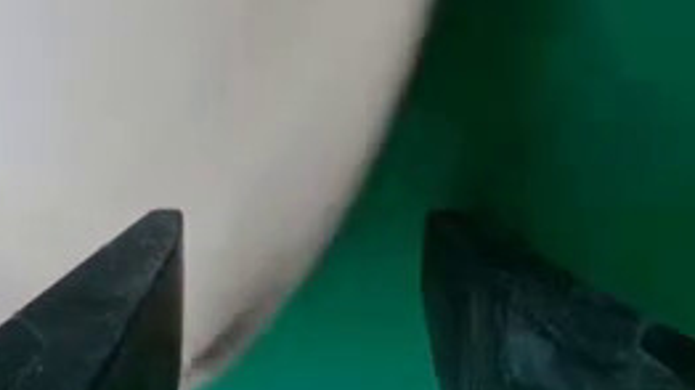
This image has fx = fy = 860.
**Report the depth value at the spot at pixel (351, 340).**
Roughly 12.5 cm from the viewpoint.

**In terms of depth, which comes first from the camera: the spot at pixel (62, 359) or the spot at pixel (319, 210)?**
Closer: the spot at pixel (62, 359)

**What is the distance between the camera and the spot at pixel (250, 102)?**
Roughly 11.6 cm from the viewpoint.

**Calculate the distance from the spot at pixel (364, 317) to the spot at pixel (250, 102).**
Around 3.4 cm.

